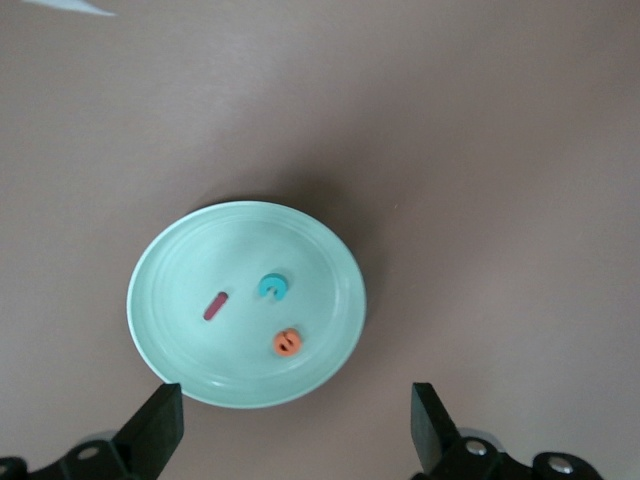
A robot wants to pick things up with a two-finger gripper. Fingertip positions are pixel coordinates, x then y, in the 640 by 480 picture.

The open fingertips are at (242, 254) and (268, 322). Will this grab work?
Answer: No

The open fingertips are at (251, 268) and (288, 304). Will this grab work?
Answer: Yes

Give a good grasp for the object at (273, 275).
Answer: [[272, 260], [273, 306]]

